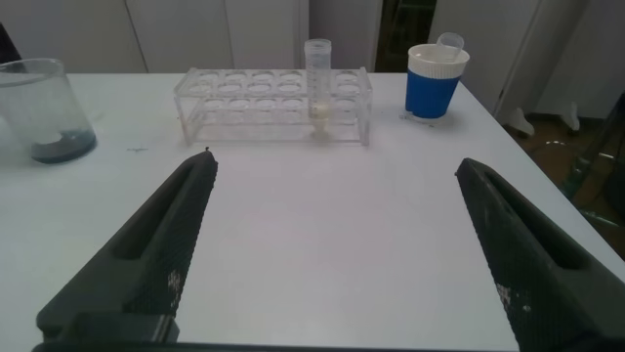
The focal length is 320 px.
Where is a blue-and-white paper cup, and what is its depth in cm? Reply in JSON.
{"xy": [433, 76], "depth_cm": 40.7}
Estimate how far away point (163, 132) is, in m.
0.439
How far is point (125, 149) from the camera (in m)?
0.410
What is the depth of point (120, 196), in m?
0.339
